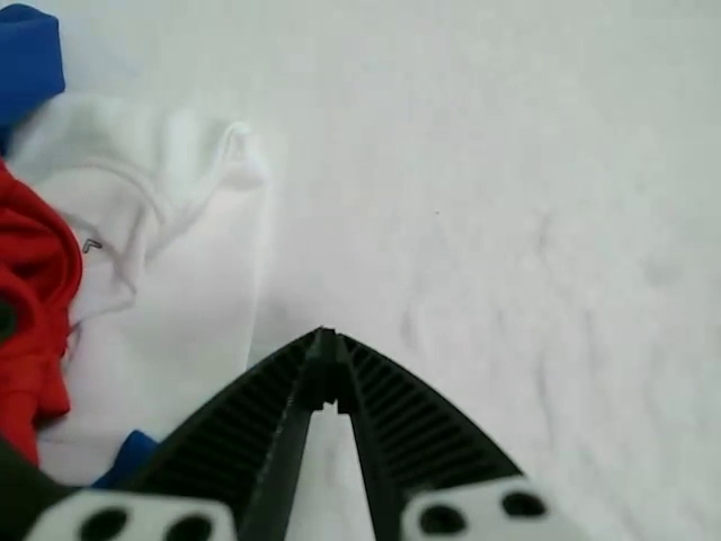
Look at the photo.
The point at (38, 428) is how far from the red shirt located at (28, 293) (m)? 0.033 m
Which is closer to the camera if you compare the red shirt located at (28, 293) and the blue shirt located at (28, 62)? the red shirt
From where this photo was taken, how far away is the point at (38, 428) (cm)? 12.2 cm
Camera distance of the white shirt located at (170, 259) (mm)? 151 mm
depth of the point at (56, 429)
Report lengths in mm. 123 mm
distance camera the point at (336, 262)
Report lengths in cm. 15.8 cm
